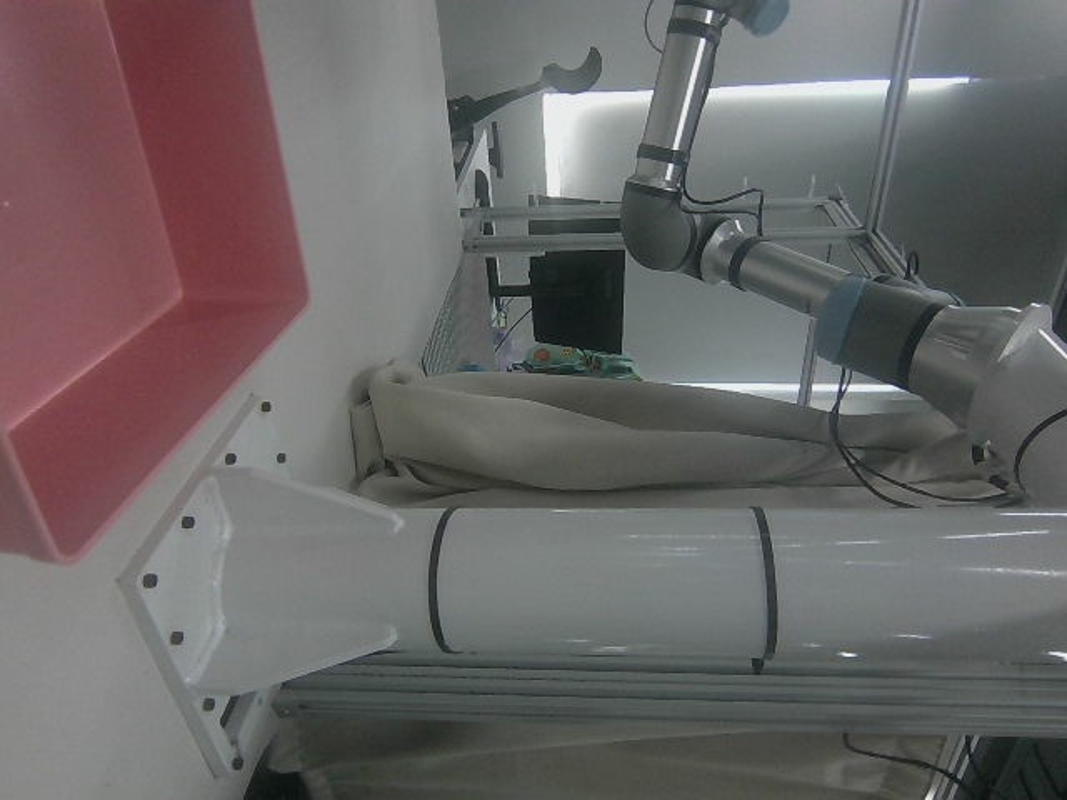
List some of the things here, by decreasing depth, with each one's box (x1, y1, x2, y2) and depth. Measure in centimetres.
beige cloth: [352, 365, 990, 507], 97.2 cm
red plastic bin: [0, 0, 307, 562], 56.4 cm

